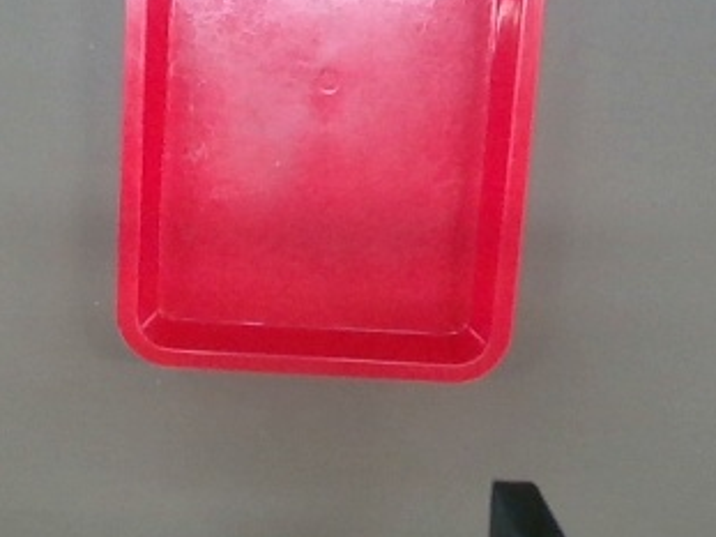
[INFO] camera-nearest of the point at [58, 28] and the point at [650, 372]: point at [58, 28]
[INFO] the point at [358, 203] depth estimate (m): 0.61
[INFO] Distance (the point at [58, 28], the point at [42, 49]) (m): 0.02
